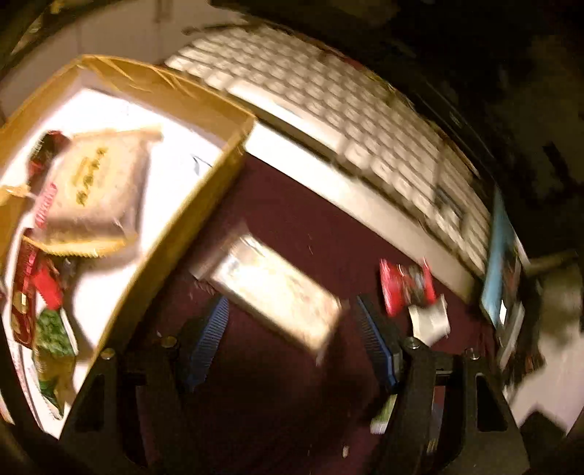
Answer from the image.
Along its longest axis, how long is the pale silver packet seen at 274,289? Approximately 76mm.
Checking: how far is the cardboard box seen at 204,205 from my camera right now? Approximately 111mm.
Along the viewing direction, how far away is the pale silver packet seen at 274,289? Approximately 122mm.
